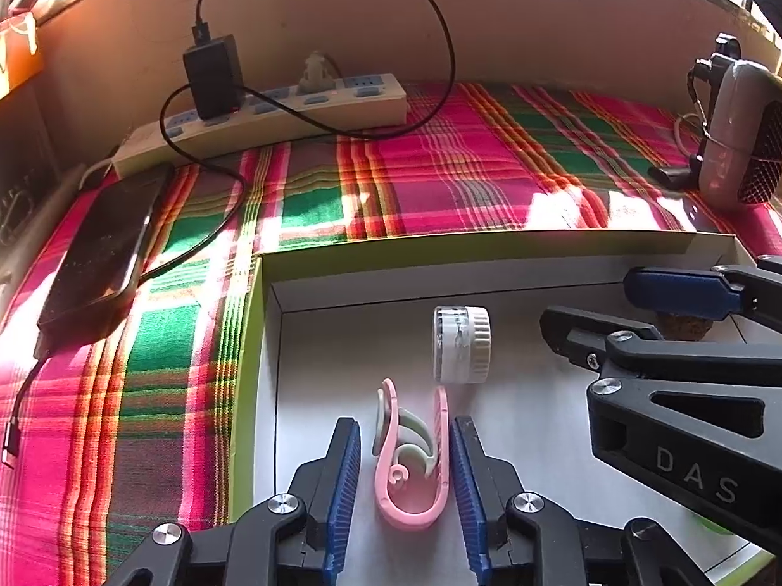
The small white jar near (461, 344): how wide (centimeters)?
1.9
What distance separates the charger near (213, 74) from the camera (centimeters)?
23.2
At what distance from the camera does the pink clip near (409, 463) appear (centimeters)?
11.2
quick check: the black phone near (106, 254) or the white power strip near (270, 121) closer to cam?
black phone
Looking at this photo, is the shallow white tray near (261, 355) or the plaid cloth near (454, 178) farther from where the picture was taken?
plaid cloth
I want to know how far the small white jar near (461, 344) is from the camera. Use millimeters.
124
